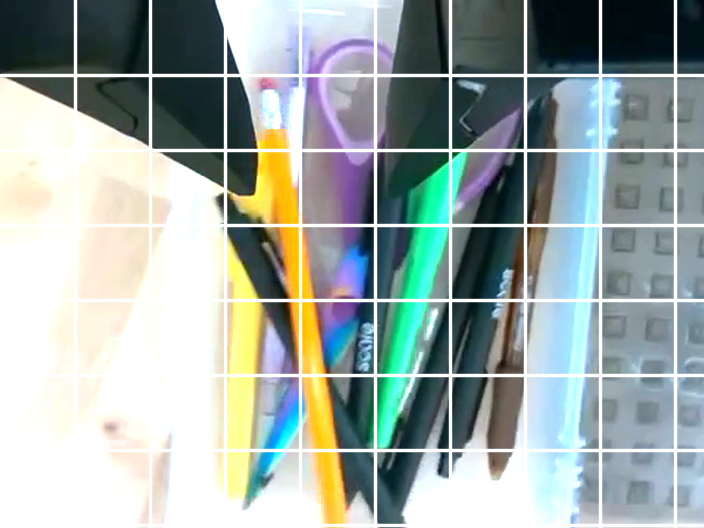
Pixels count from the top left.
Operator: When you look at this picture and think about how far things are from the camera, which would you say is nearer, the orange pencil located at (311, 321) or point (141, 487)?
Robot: the orange pencil located at (311, 321)
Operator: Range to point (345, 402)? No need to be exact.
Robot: 18 centimetres
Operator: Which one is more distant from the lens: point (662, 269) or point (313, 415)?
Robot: point (662, 269)
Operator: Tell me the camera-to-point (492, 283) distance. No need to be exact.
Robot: 18 centimetres
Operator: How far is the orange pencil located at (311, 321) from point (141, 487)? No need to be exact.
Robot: 11 centimetres
